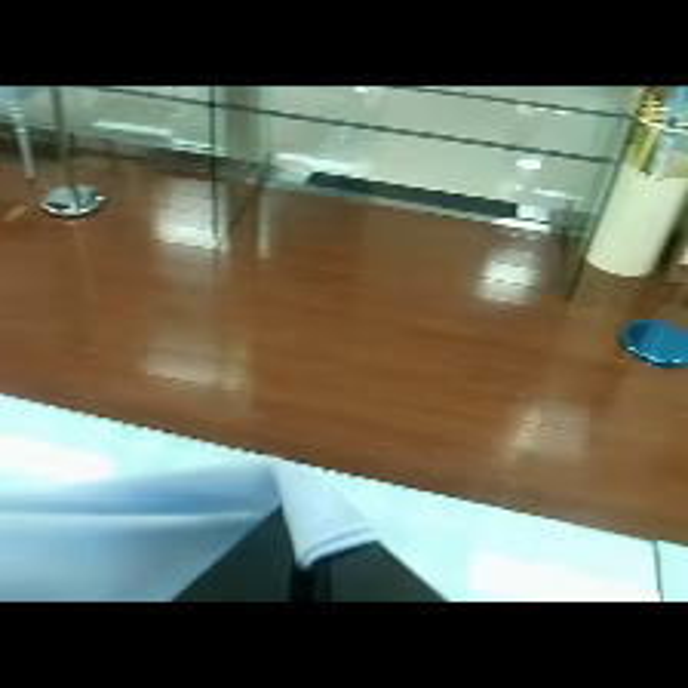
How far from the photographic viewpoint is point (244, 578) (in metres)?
0.139
